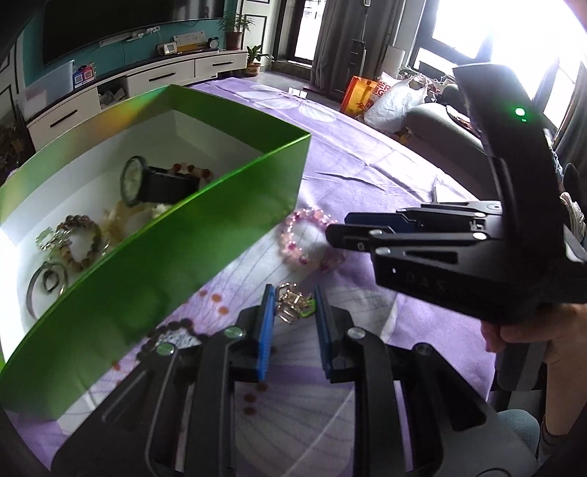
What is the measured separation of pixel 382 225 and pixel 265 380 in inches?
5.19

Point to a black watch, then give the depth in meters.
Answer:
(158, 183), 0.120 meters

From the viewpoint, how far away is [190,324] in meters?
0.12

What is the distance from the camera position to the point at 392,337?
134 mm

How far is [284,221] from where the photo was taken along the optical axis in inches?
7.23

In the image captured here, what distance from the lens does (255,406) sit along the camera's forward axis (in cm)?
9.7

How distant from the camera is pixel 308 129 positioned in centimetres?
30.7

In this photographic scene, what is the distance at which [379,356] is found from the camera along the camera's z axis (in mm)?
64

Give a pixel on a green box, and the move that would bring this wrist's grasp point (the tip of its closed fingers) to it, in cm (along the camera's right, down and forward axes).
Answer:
[154,257], offset (-6.0, -2.4, -4.6)

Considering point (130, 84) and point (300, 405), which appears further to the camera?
point (130, 84)

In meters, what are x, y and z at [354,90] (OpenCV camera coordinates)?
(0.395, -0.910, 1.199)

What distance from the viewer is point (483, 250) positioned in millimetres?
67

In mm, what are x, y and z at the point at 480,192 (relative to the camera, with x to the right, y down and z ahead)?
(783, -167, 688)

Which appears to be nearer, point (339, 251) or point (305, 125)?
point (339, 251)

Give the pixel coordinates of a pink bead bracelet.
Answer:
(310,239)

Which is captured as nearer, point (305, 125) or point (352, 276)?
point (352, 276)

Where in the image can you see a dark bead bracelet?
[168, 332]

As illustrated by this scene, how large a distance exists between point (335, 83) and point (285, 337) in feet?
7.75

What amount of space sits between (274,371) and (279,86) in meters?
2.32

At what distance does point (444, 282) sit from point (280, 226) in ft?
0.43

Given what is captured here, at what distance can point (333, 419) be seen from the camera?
9.6 centimetres
